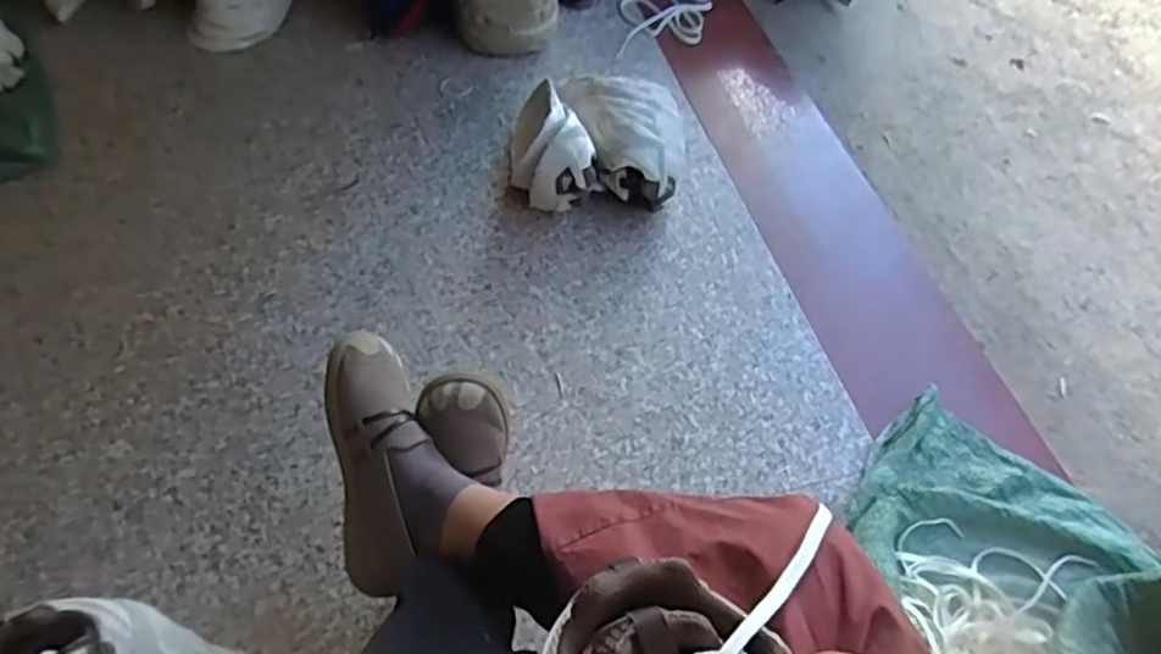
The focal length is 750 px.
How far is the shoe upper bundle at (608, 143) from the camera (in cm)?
113.5
